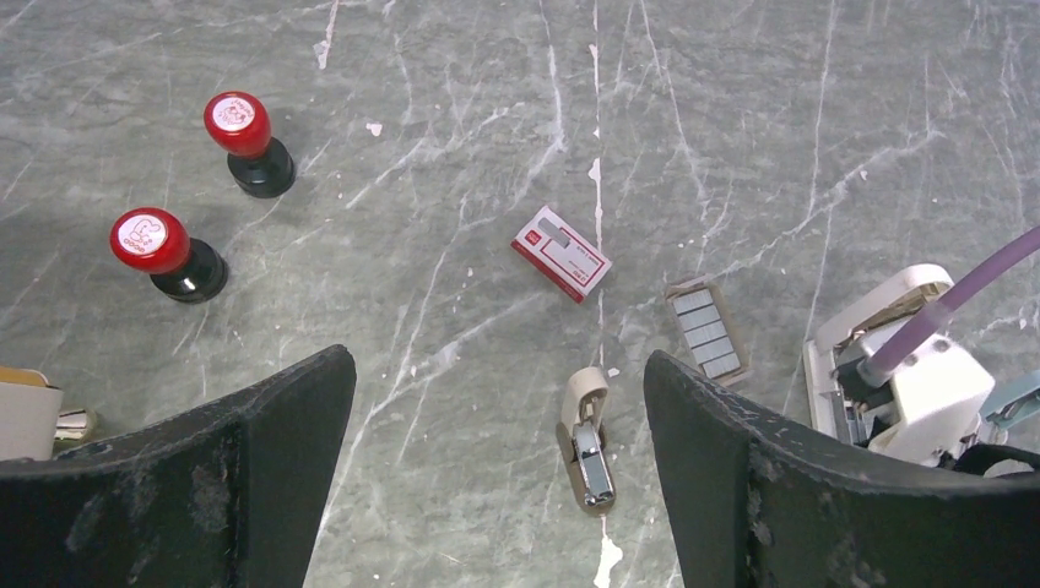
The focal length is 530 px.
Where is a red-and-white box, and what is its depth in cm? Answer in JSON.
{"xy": [551, 244], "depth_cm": 39.4}
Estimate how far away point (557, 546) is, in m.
0.354
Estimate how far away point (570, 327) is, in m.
0.396
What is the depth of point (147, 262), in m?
0.286
